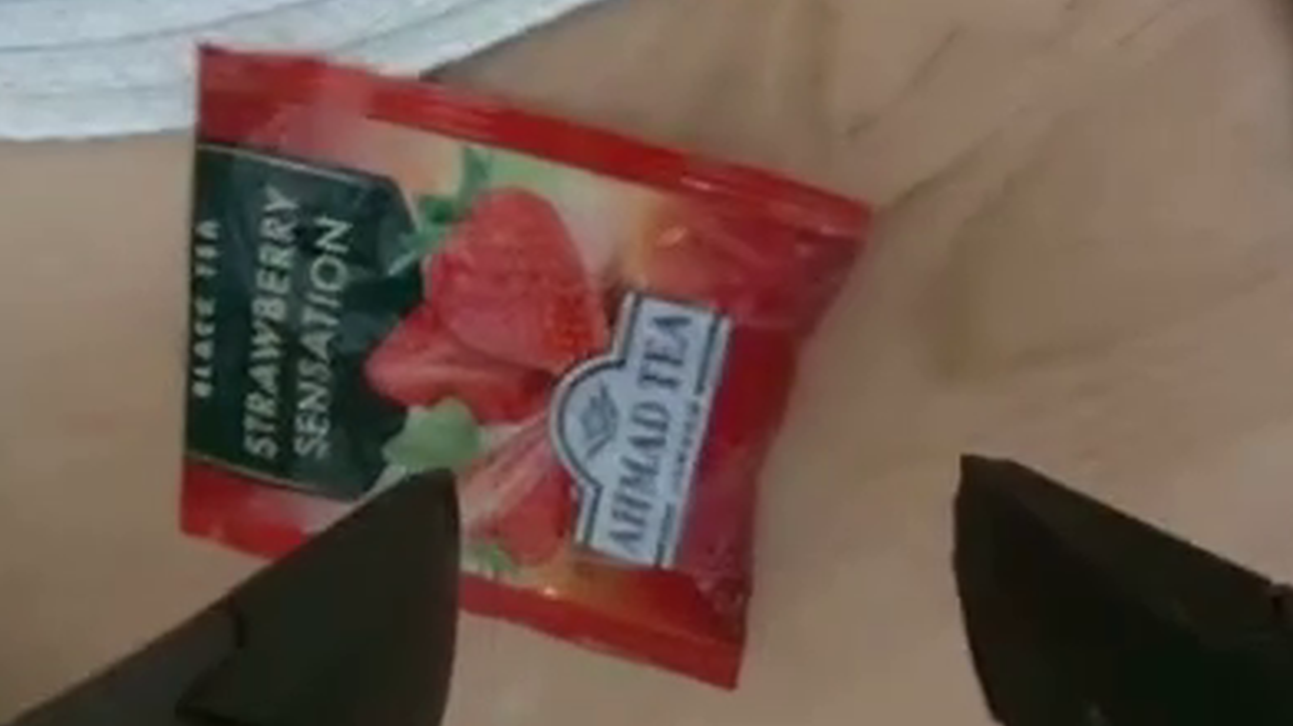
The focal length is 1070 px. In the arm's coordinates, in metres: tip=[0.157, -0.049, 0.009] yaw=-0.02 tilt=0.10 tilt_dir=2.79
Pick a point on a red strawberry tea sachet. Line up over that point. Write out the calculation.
Red strawberry tea sachet: at (512, 295)
Spot straight below the gripper: (699, 442)
Gap right in the picture ≈ -0.021 m
Gap up in the picture ≈ 0.016 m
Picture right, in the arm's axes = (cos(yaw), sin(yaw)) = (cos(-0.02), sin(-0.02)) = (1.000, -0.020)
Picture up, in the arm's axes = (-sin(yaw), cos(yaw)) = (0.020, 1.000)
Move = gap right × picture right + gap up × picture up = -0.021 × (1.000, -0.020) + 0.016 × (0.020, 1.000) = (-0.021, 0.016) m
New position = tip + move = (0.157, -0.049) + (-0.021, 0.016) = (0.136, -0.033) m
Distance to move = √((-0.021)² + 0.016²) = 0.026 m
Lined up before moving (within 0.02 m)? 0.026 ≥ 0.02, so no
